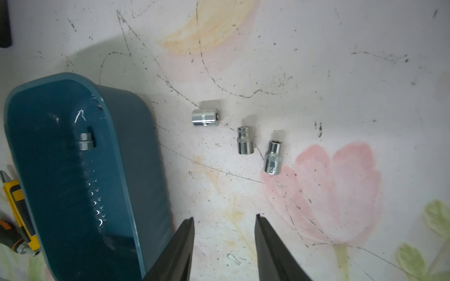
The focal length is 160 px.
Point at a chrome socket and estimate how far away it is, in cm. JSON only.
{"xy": [85, 142], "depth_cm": 23.0}
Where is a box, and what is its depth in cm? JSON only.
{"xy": [136, 146], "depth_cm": 15.6}
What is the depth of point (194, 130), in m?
0.186
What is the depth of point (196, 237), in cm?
21.2
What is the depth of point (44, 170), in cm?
20.7
